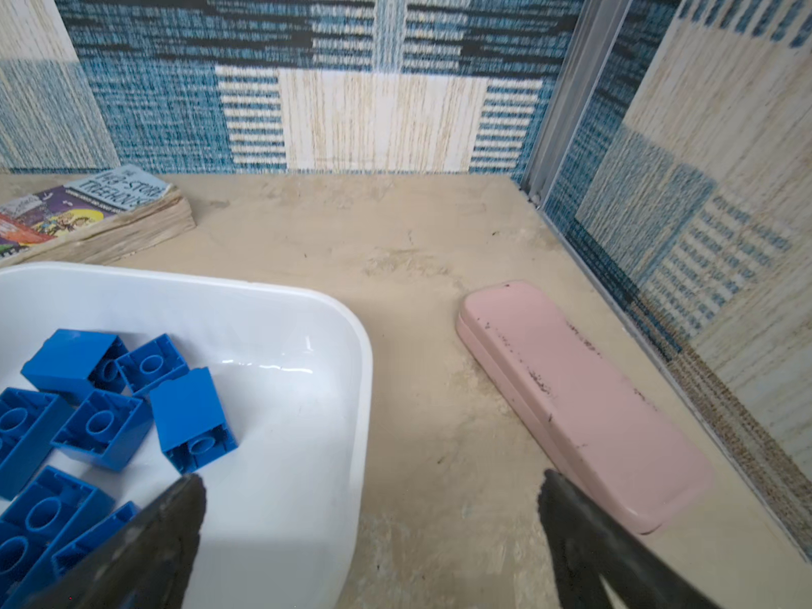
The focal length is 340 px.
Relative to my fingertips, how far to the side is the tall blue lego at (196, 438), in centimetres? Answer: left 9.6 cm
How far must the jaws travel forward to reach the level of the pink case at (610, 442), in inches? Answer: 3.2 in
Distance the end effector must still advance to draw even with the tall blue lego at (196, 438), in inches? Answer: 2.8 in
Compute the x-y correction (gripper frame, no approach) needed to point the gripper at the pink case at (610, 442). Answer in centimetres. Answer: right 13.4 cm; down 6.6 cm
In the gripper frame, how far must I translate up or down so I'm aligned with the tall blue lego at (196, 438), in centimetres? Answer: down 5.5 cm
